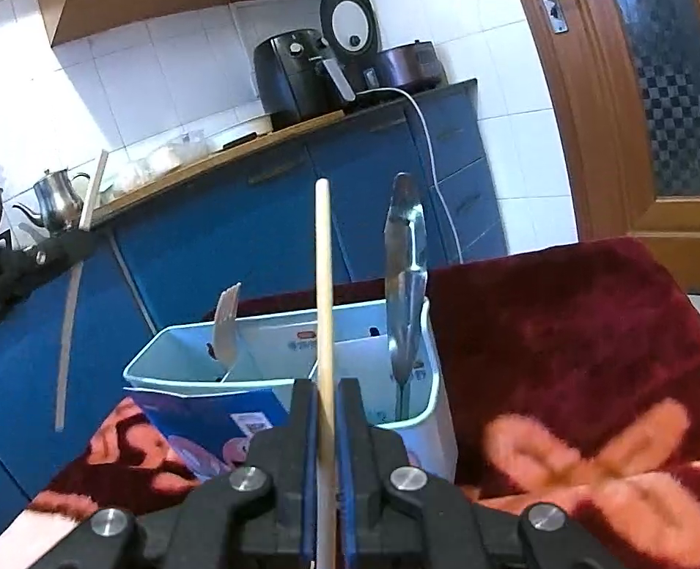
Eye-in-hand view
Let me check the distance from the surface at (275, 158) to the surface at (688, 94). Answer in m.

1.16 m

Estimate depth: the surface at (436, 126). Answer in m.

1.30 m

What distance separates the surface at (254, 114) from the camera in m?

1.44 m

How far away from the viewer does the surface at (688, 94) sit in m?

0.93 m

Say which is nearer to the lens: the surface at (89, 132) or the surface at (586, 188).

The surface at (89, 132)

